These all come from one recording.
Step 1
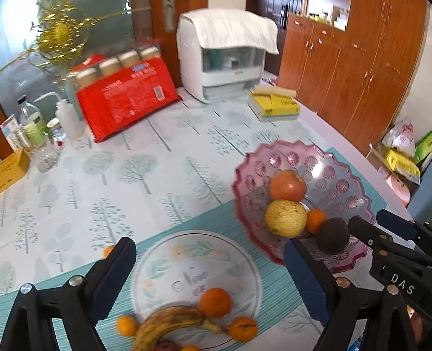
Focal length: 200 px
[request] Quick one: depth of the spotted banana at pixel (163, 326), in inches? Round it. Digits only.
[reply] 8
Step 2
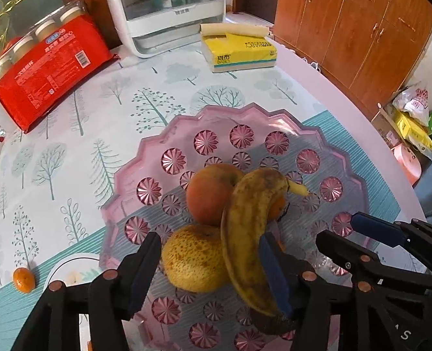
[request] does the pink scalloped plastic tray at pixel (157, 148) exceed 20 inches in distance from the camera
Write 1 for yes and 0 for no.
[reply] 0
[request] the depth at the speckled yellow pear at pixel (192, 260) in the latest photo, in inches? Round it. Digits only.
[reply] 6
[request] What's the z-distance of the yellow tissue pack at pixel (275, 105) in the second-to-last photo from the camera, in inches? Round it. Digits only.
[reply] 21
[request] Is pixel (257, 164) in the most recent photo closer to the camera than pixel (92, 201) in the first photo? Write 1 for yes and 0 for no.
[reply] 1
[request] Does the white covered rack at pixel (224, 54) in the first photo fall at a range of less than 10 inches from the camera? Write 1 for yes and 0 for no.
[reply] 0
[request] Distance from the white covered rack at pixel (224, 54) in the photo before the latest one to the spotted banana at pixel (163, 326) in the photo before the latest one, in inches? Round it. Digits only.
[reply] 25
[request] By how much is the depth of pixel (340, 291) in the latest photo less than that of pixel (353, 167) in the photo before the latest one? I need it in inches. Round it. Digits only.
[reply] 15
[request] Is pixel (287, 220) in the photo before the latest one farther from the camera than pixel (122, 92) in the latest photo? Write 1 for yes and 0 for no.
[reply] 0
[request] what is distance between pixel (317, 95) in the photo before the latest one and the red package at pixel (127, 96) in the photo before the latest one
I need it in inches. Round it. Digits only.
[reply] 78
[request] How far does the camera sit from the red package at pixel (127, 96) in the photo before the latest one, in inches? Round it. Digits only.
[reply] 19
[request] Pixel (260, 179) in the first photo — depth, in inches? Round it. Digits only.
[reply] 15
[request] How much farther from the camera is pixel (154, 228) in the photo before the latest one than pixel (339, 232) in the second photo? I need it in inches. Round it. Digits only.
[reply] 6
